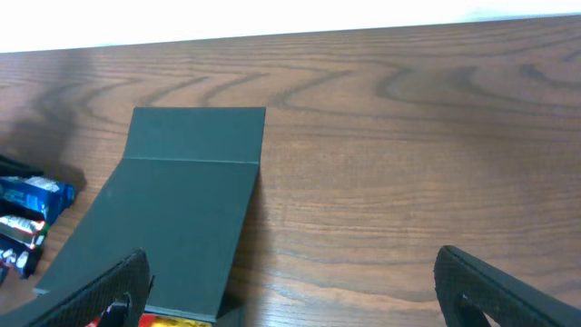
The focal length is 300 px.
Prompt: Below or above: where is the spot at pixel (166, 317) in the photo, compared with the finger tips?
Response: below

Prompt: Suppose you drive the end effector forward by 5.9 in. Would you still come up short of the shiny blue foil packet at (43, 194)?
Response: yes

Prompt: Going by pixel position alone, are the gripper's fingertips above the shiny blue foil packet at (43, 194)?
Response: no

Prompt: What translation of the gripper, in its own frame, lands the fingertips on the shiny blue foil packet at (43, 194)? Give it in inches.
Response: left: 12.3, then down: 4.7, then forward: 9.7

